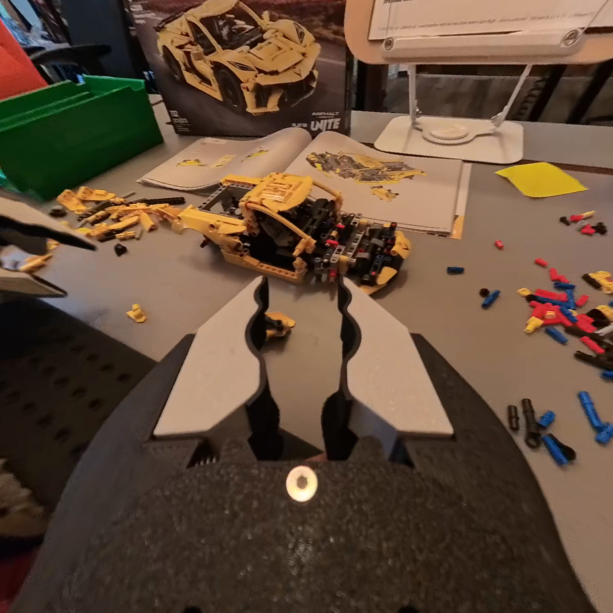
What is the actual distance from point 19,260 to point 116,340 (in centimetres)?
25.3

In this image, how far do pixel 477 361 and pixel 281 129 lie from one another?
53.0 cm

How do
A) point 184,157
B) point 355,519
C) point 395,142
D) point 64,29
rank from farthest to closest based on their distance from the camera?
point 64,29
point 184,157
point 395,142
point 355,519

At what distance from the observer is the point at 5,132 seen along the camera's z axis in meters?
0.369

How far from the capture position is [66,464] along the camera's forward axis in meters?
0.164

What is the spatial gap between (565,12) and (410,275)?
0.319 m

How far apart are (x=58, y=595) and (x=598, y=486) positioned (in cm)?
25.0

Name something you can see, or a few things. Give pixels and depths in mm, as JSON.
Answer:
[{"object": "yellow sheet", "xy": [541, 179], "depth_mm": 353}, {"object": "green bin", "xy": [73, 132], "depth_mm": 432}, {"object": "white stand", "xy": [451, 136], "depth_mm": 436}, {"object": "open instruction booklet", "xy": [365, 179], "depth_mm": 389}]

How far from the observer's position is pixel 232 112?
51.2 centimetres

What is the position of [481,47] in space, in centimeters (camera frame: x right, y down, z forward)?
(20.3, -30.1, 29.9)

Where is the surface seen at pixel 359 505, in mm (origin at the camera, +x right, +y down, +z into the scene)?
(10, 36, 47)

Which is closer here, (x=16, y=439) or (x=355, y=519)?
(x=355, y=519)

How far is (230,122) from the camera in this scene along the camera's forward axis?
1.726 feet

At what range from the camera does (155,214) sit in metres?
0.361

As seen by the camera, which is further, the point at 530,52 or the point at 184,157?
the point at 184,157

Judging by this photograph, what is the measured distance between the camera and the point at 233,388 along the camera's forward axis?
0.073 metres

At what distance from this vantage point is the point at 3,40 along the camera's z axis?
0.688 m

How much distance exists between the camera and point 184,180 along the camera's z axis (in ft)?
1.448
